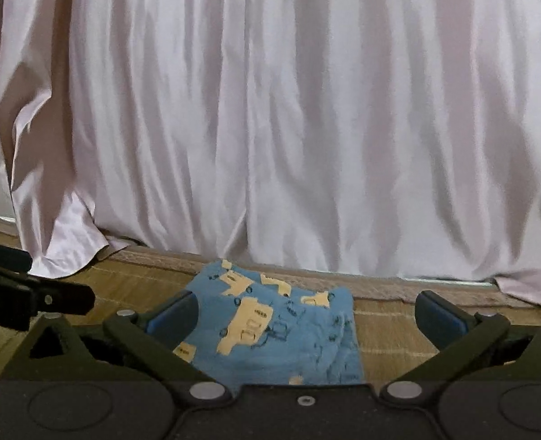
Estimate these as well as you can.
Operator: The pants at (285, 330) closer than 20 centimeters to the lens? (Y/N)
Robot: N
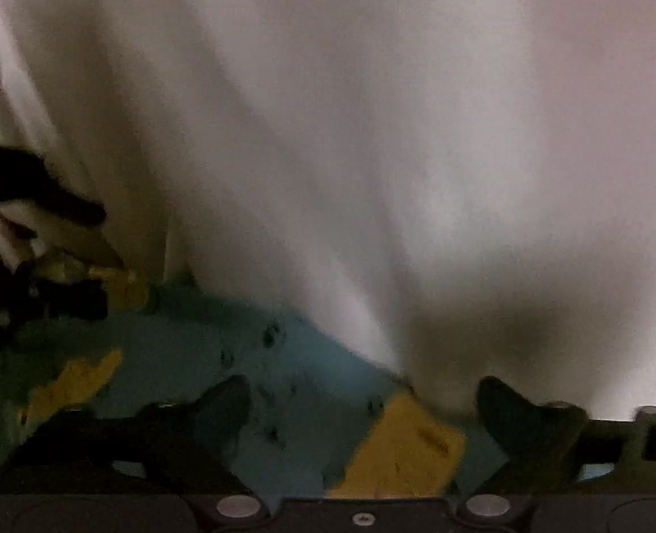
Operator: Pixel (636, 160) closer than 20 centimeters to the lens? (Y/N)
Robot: Y
